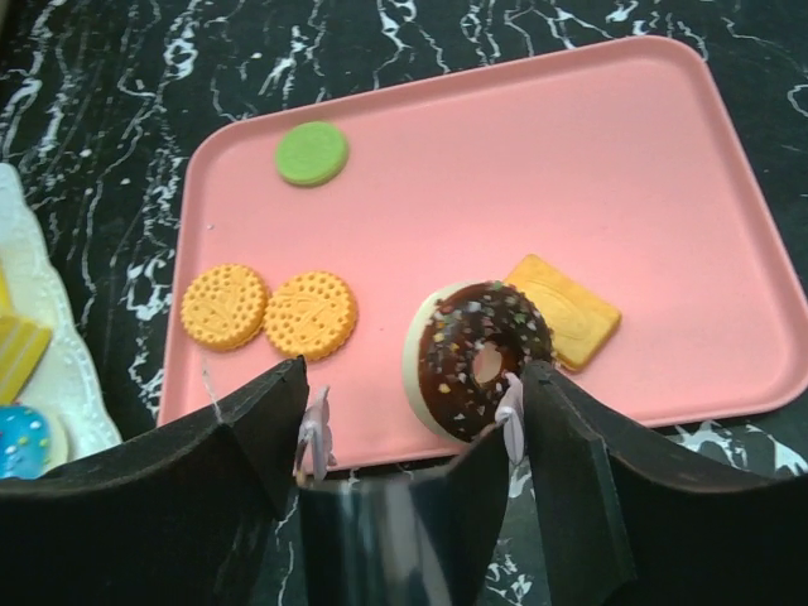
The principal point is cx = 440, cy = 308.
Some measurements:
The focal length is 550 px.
Assuming camera axes x right, y down, z forward, what's the position vector of the yellow slice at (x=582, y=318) with respect to the gripper fingertips, in mm?
=> (74, -13, 104)
